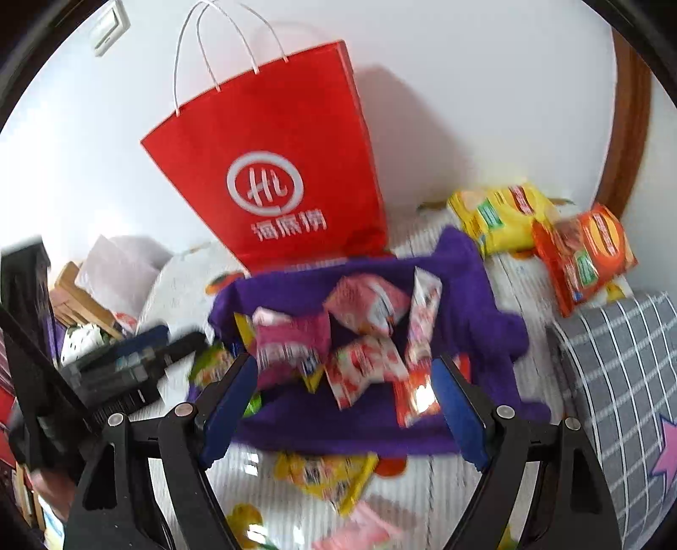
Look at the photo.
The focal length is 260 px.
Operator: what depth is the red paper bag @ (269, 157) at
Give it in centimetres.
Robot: The red paper bag @ (269, 157) sits about 22.0 centimetres away.
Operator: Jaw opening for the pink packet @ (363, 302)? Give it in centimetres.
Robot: 7.2 centimetres
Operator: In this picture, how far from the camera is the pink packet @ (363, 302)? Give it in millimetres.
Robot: It's about 255 millimetres away.
